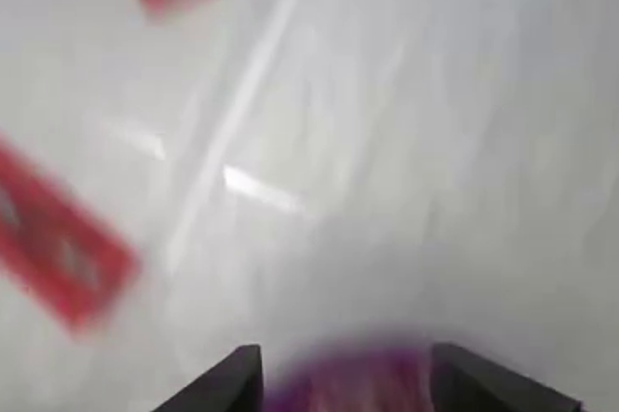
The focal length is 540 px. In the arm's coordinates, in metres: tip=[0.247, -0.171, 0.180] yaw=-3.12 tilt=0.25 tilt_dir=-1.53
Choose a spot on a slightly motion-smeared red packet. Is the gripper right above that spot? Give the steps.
Slightly motion-smeared red packet: pixel (12, 214)
Spot straight below the gripper: (315, 279)
Offset right in the picture ~ -0.170 m
Offset up in the picture ~ 0.036 m
Picture right, in the arm's axes = (cos(yaw), sin(yaw)) = (cos(-3.12), sin(-3.12)) = (-1.000, -0.022)
Picture up, in the arm's axes = (-sin(yaw), cos(yaw)) = (0.022, -1.000)
Move = offset right * picture right + offset up * picture up = -0.170 * (-1.000, -0.022) + 0.036 * (0.022, -1.000) = (0.171, -0.032) m
New position = tip + move = (0.247, -0.171) + (0.171, -0.032) = (0.418, -0.203) m
Distance to move = sqrt(0.171**2 + (-0.032)**2) = 0.174 m
Lined up (within 0.02 m)? 0.174 >= 0.02, so no
